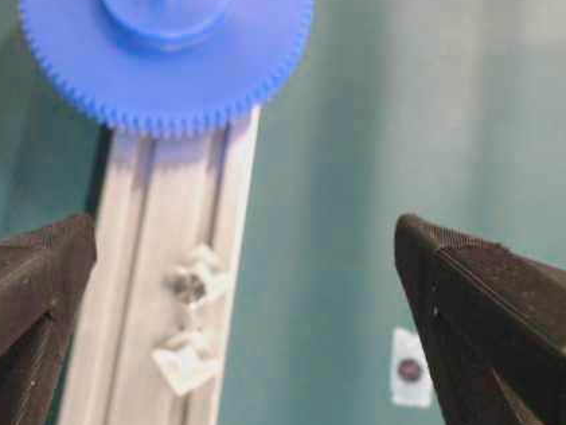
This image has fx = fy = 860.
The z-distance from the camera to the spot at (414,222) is 0.154 meters.
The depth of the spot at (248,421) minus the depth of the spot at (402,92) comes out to -0.055 meters.
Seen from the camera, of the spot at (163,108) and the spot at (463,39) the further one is the spot at (463,39).
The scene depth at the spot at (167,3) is 0.338 meters.
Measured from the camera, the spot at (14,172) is 0.378 meters away.
